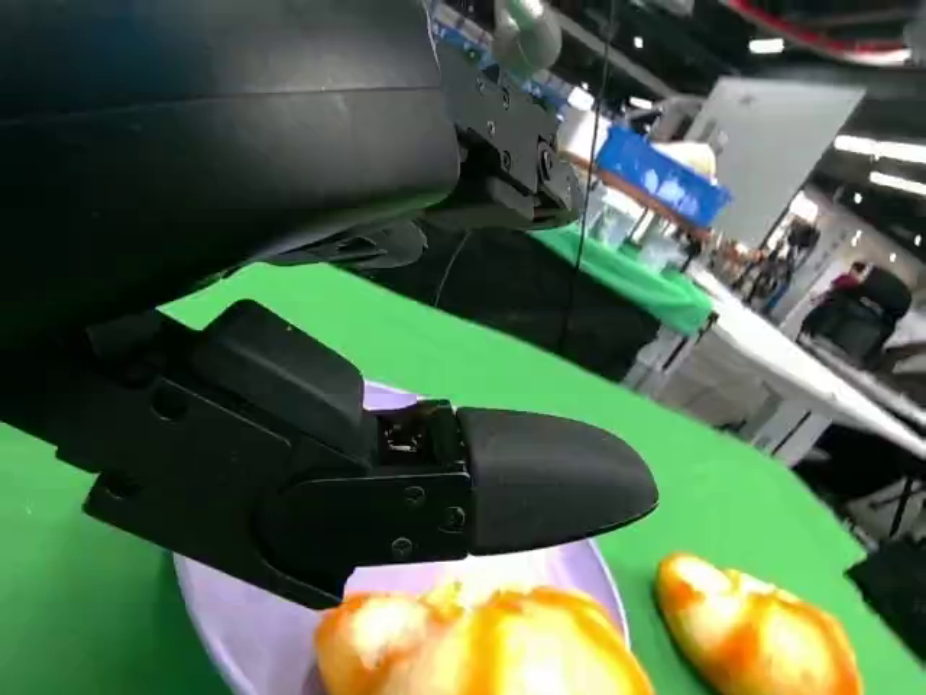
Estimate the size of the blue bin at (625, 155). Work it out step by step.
Real size: about 22.2 cm
Edges: (605, 143), (718, 211)
Apparent size = sqrt((718 - 605)^2 + (211 - 143)^2) = 132 px
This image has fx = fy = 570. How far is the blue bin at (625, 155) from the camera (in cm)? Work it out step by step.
Distance = focal length * real size / apparent size = 570 * 22.2 / 132 = 95.9 cm
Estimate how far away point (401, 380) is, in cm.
39.9
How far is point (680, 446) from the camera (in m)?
0.562
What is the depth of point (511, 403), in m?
0.454
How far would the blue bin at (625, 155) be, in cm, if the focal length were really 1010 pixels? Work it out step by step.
Distance = focal length * real size / apparent size = 1010 * 22.2 / 132 = 169.9 cm
